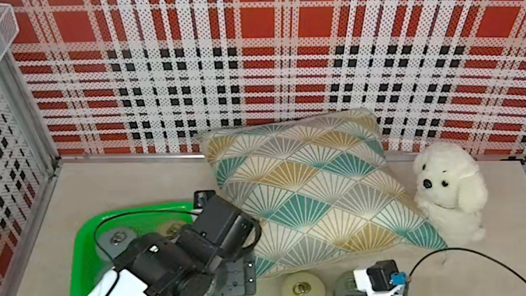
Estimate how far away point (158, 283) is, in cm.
50.6
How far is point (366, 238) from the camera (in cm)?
94.6
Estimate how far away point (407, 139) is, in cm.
126.9
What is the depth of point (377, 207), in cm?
94.7
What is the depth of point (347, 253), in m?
0.951
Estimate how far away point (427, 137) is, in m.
1.263
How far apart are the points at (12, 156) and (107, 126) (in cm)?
21.8
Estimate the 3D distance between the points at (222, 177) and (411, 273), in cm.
51.3
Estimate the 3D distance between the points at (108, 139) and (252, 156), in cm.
44.2
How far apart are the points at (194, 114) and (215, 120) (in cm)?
5.0
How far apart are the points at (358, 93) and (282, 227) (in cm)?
42.8
